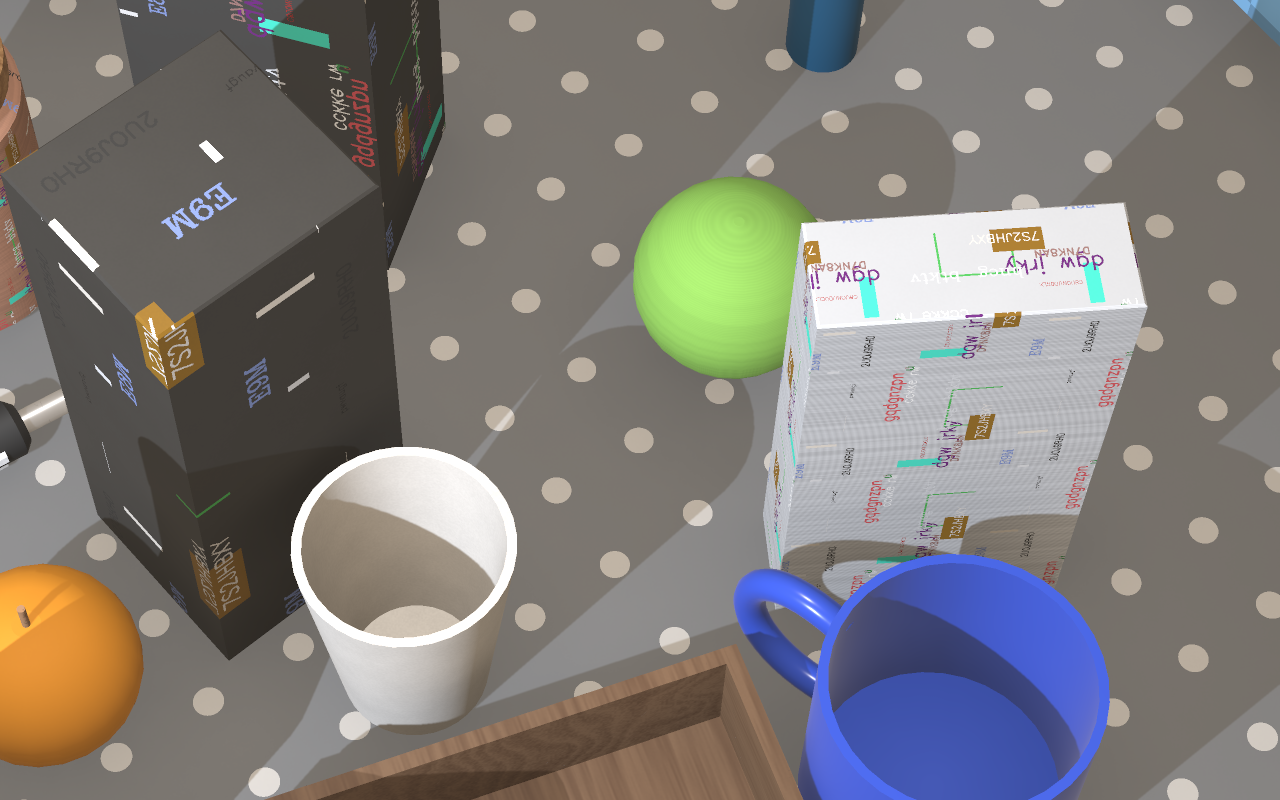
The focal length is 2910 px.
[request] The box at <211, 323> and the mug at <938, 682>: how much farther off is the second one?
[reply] 15.3 centimetres
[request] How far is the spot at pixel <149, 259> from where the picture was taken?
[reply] 76.9 centimetres
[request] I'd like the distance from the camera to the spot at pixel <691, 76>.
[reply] 104.7 centimetres
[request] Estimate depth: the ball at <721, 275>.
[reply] 93.1 centimetres
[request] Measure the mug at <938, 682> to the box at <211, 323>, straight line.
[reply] 28.1 centimetres
